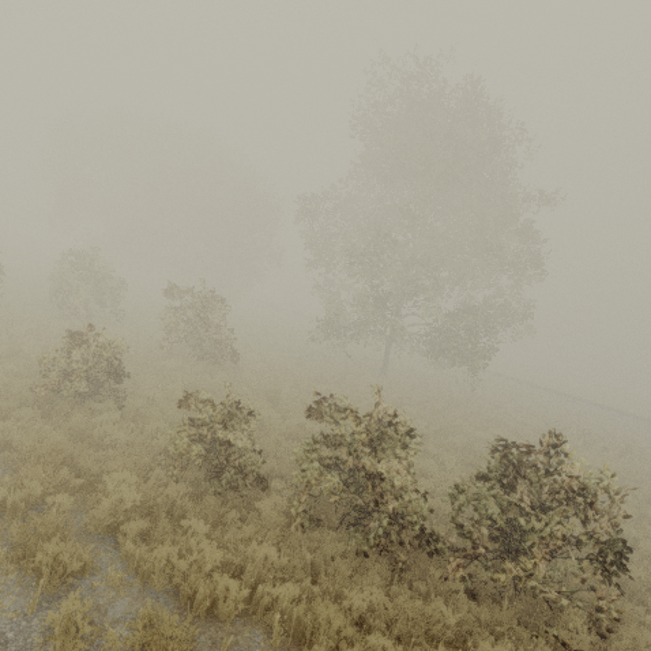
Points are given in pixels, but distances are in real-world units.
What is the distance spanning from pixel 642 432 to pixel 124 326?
34786 mm

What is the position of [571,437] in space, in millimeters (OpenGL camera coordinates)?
(12185, -5576, -21902)

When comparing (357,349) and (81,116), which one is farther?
(81,116)

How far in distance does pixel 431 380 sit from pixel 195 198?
92.4 ft

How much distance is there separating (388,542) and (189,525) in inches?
142

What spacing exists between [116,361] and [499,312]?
68.1 feet

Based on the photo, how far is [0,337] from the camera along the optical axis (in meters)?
14.9

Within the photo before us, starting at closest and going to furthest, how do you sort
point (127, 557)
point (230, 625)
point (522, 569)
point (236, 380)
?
point (230, 625) < point (127, 557) < point (522, 569) < point (236, 380)

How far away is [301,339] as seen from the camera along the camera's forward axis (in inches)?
1270

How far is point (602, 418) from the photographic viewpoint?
32.2 m

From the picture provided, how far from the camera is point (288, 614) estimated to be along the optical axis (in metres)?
6.17

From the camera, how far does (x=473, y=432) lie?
17164mm

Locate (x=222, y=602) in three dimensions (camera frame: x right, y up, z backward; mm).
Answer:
(-1378, -3709, -5803)

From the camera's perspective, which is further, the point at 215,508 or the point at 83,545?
the point at 215,508

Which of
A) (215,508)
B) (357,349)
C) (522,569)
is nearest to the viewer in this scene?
(522,569)

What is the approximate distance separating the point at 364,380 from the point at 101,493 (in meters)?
15.9

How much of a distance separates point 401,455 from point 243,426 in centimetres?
321

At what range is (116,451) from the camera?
909cm

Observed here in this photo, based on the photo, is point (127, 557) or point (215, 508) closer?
point (127, 557)

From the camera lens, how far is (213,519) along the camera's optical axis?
770cm

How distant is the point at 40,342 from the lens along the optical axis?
1530 cm

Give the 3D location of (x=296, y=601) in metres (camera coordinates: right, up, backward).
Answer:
(-0.42, -3.92, -6.19)
